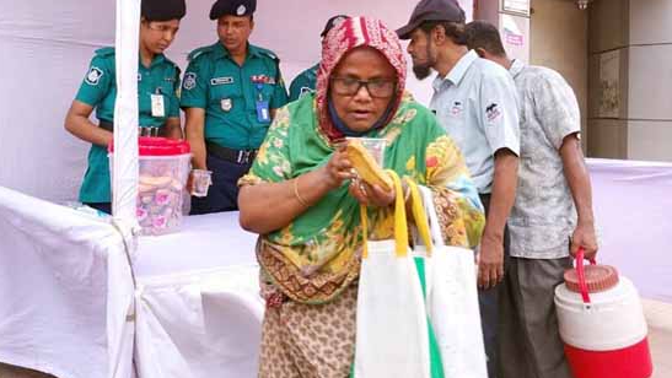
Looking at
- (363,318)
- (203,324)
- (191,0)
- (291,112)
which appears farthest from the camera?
(191,0)

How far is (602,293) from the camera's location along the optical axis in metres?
2.33

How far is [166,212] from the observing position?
9.58 feet

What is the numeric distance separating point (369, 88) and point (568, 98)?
4.18 ft

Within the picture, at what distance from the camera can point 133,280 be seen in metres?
2.07

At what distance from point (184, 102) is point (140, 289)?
1.74m

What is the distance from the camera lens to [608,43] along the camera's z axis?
1043cm

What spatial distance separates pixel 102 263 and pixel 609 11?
31.9ft

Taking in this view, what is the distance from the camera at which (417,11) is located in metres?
2.65

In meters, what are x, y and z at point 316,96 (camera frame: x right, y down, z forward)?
(-0.04, -0.20, 1.59)

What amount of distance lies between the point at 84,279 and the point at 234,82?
1.57m

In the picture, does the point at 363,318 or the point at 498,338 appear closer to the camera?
the point at 363,318

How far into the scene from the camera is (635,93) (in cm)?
981

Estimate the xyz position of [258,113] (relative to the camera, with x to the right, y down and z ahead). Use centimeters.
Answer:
(-40, -39, 378)

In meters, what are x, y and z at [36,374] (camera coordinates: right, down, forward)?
(-1.47, 0.91, 3.59)

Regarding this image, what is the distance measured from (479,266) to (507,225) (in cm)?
29

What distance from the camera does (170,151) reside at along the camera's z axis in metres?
2.79

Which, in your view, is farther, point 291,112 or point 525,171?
point 525,171

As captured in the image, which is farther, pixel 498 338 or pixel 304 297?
pixel 498 338

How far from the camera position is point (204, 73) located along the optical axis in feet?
12.2

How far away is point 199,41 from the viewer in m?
4.28

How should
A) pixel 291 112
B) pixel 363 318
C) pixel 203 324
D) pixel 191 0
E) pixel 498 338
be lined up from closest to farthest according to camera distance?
pixel 363 318 → pixel 291 112 → pixel 203 324 → pixel 498 338 → pixel 191 0

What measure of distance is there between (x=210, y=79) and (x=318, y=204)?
93.1 inches
